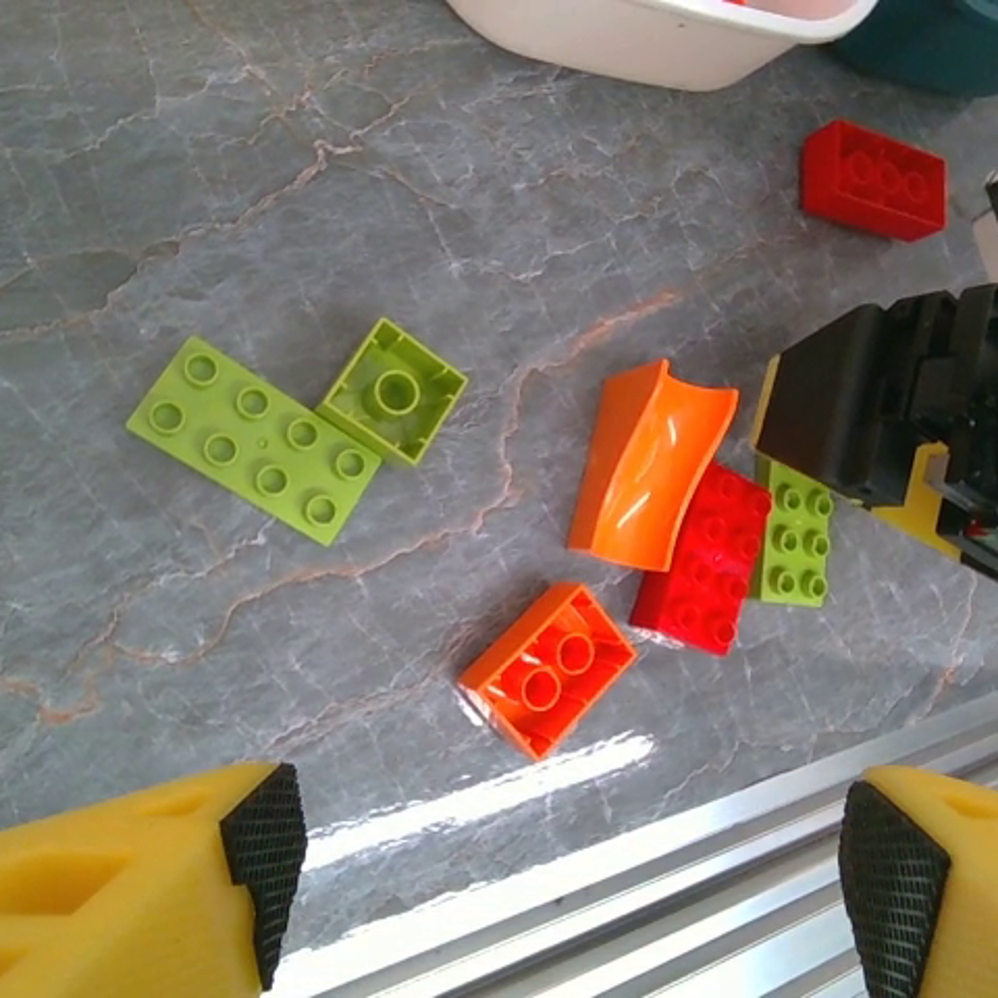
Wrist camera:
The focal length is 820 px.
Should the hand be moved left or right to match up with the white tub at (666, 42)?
Right

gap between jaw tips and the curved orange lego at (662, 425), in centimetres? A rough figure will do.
19 centimetres

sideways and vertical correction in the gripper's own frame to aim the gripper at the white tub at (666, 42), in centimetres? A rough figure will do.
3 centimetres to the right, 9 centimetres up

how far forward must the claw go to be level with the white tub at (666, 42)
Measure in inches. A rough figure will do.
9 inches

